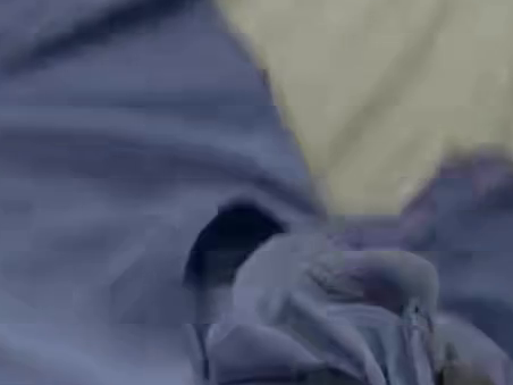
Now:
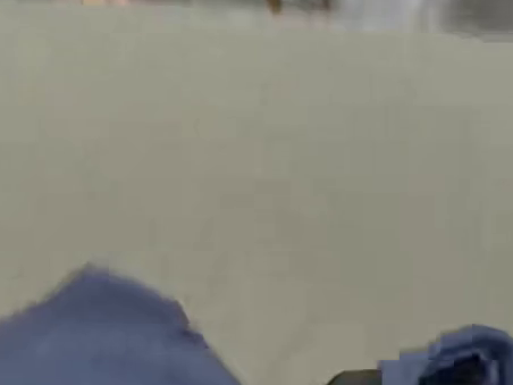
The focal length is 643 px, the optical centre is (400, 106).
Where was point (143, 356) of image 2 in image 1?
out of view
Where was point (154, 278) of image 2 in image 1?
out of view
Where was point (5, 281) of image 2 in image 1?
out of view
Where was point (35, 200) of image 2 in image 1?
out of view
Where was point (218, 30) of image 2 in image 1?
out of view
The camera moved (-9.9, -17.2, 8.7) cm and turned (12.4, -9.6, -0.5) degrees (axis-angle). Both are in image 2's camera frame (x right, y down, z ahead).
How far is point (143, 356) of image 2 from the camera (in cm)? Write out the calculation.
Same point in image 1: out of view, so can't triangulate
Estimated depth ≈ 39.0 cm
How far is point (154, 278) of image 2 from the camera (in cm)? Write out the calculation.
Same point in image 1: out of view, so can't triangulate
Estimated depth ≈ 46.5 cm
